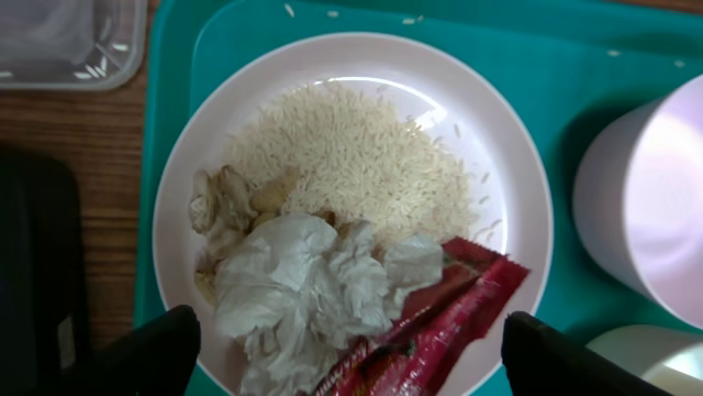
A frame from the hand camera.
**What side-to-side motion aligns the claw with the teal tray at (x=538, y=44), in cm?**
It's 10.1 centimetres to the right.

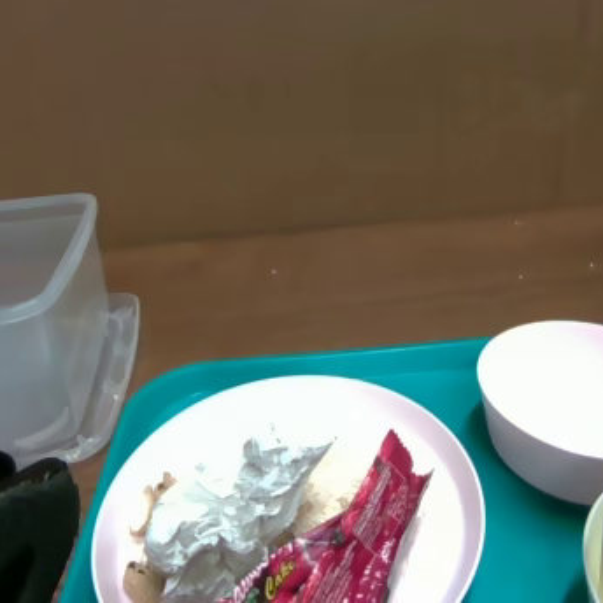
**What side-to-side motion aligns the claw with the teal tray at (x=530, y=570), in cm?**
It's 8.4 centimetres to the right.

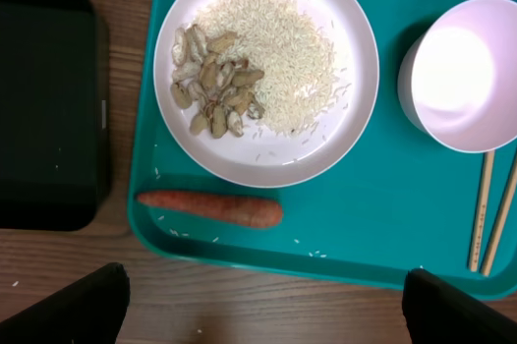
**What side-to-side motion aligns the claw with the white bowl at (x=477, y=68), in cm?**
It's 19.2 centimetres to the right.

